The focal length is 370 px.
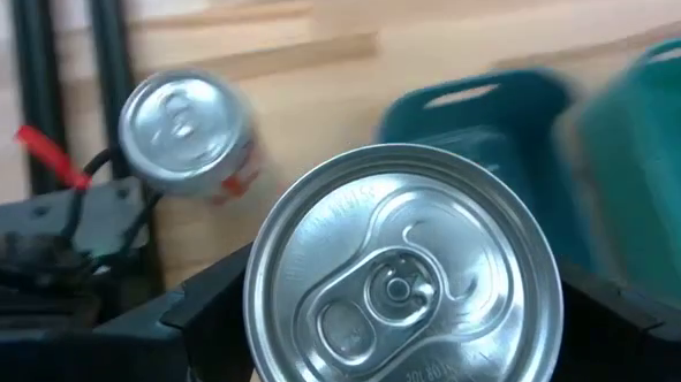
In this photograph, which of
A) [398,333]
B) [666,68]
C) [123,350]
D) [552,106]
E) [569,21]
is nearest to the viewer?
[123,350]

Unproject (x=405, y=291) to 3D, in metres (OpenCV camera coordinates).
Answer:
(0.012, 0.019, 0.072)

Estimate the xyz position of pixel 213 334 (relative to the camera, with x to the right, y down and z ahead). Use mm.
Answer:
(-23, 26, 69)

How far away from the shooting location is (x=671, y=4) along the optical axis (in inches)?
13.65

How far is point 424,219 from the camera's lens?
76 millimetres

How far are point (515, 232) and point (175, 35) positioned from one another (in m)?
0.328

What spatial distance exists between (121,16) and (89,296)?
0.741 ft

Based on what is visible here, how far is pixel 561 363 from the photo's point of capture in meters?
0.075

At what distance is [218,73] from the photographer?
313 millimetres

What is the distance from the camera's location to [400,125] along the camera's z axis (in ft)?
0.835

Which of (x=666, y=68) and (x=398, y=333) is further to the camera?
(x=666, y=68)

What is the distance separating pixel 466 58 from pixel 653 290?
0.763 ft

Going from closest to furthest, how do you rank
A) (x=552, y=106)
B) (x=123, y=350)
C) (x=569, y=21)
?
(x=123, y=350), (x=552, y=106), (x=569, y=21)

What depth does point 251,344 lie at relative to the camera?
6.9cm

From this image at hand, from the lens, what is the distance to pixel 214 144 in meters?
0.182

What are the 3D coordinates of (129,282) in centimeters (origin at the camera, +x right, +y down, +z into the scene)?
(-14.2, 6.2, 25.6)

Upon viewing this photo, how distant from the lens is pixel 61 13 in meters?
0.313

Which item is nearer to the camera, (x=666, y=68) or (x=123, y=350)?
(x=123, y=350)

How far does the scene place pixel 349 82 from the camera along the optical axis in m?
0.319

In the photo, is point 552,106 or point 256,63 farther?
point 256,63

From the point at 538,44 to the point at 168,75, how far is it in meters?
0.314

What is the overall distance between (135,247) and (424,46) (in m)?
0.282
